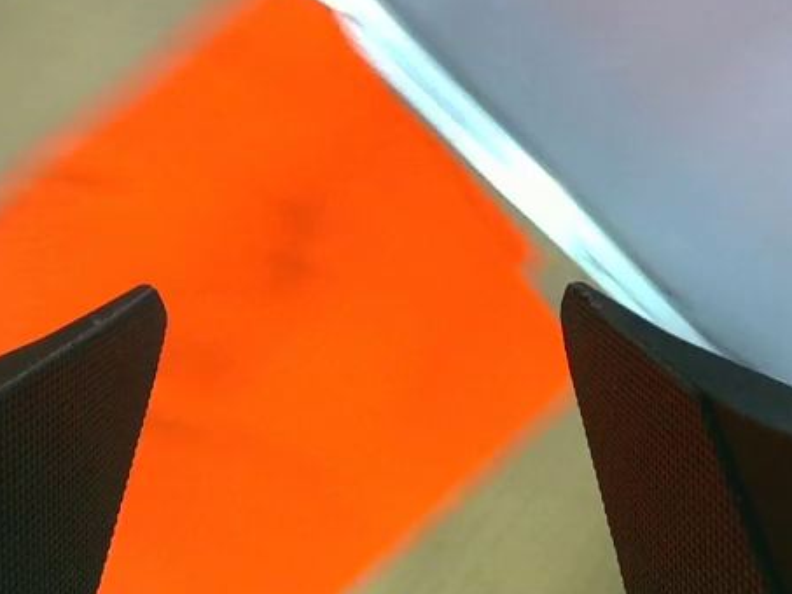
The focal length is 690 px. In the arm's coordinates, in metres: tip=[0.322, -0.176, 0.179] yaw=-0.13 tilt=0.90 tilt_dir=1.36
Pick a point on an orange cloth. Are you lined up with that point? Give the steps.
Orange cloth: pixel (364, 345)
Spot straight below the gripper: (336, 262)
Offset right in the image ≈ 0.013 m
Offset up in the image ≈ -0.039 m
Image right, in the arm's axes = (cos(yaw), sin(yaw)) = (cos(-0.13), sin(-0.13)) = (0.992, -0.130)
Image up, in the arm's axes = (-sin(yaw), cos(yaw)) = (0.130, 0.992)
Move = offset right × image right + offset up × image up = 0.013 × (0.992, -0.130) + (-0.039) × (0.130, 0.992) = (0.008, -0.040) m
Target = tip + move = (0.322, -0.176) + (0.008, -0.040) = (0.330, -0.216) m
Distance to move = √(0.008² + (-0.040)²) = 0.041 m
Lined up (within 0.02 m)? 0.041 ≥ 0.02, so no
